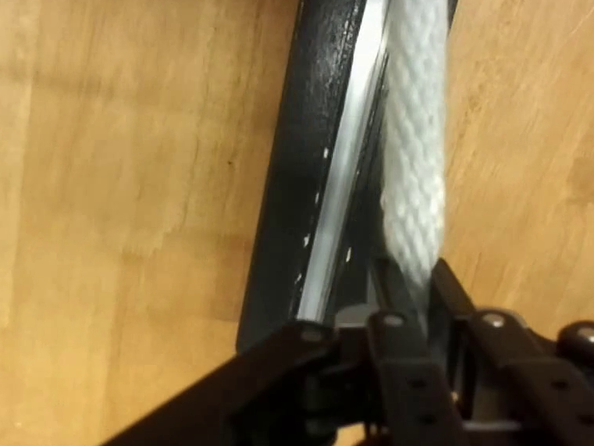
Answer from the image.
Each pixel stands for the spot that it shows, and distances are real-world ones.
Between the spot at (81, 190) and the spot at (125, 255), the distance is 4.3 cm.
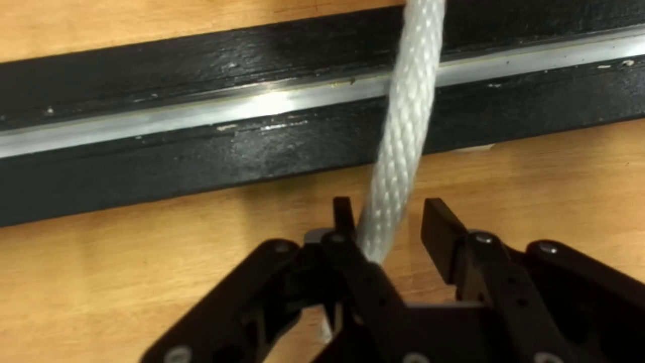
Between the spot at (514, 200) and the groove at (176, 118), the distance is 18.3 cm.
